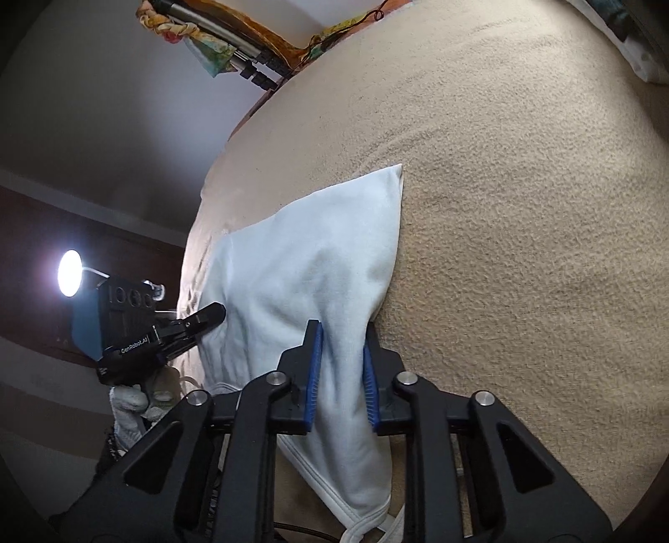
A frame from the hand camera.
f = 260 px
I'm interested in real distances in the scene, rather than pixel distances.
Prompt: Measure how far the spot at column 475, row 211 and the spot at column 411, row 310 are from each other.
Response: 5.0 cm

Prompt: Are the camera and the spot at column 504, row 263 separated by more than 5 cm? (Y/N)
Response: Y

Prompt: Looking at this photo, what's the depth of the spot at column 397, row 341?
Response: 10.3 cm

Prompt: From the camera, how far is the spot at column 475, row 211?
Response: 9.3 cm

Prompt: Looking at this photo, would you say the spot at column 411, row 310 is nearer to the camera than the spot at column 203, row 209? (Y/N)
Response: Y

